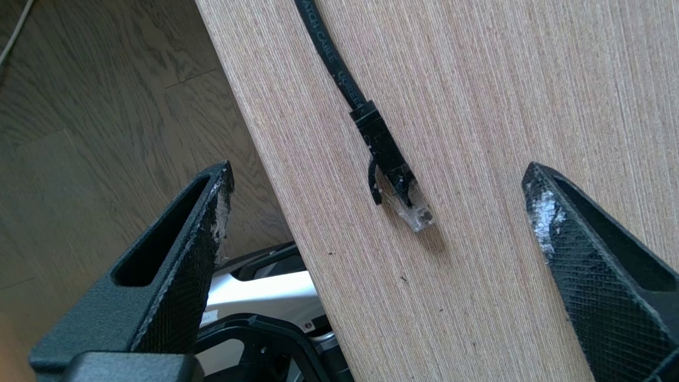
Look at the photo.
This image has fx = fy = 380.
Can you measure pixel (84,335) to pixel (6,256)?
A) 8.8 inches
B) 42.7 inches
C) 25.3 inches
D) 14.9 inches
B
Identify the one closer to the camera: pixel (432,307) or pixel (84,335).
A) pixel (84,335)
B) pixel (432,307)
A
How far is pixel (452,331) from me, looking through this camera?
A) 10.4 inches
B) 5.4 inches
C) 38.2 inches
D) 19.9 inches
B
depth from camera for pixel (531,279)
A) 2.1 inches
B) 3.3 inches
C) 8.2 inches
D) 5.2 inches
D
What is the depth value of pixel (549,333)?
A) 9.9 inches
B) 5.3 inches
B
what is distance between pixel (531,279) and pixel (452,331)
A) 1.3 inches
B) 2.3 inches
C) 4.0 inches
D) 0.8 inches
A
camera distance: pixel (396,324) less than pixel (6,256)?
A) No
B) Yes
B
